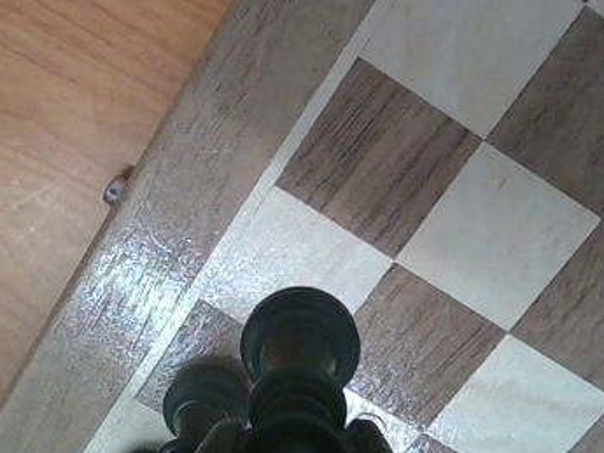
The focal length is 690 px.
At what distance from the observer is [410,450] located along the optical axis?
15.9cm

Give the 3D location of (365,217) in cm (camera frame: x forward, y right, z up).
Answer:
(14.1, 1.3, 0.2)

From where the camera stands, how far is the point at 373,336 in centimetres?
15.0

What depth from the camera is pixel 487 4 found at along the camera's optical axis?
127 millimetres

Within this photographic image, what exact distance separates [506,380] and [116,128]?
107mm

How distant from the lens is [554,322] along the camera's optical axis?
0.479 ft

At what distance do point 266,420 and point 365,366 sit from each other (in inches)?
2.84

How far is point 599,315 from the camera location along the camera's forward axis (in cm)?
14.5

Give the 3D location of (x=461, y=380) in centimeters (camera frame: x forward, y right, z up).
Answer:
(15.2, 3.5, -3.4)

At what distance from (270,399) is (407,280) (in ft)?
0.201

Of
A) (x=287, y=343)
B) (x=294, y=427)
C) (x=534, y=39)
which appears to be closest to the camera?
(x=294, y=427)

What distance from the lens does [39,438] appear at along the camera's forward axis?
16.3 centimetres

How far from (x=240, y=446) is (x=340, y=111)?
2.89 inches

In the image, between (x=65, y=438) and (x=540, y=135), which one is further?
(x=65, y=438)

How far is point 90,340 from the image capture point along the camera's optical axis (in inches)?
6.06

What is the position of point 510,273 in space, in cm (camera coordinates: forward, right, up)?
(14.3, 4.3, -1.0)

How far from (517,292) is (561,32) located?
53 millimetres

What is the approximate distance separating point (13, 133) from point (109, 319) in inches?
2.07

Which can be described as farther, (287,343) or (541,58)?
(541,58)

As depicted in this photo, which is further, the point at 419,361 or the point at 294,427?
the point at 419,361

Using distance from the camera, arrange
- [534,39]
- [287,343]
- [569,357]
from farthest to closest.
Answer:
[569,357] > [534,39] > [287,343]

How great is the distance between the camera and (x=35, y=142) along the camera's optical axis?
0.165 m

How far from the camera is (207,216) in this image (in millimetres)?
143
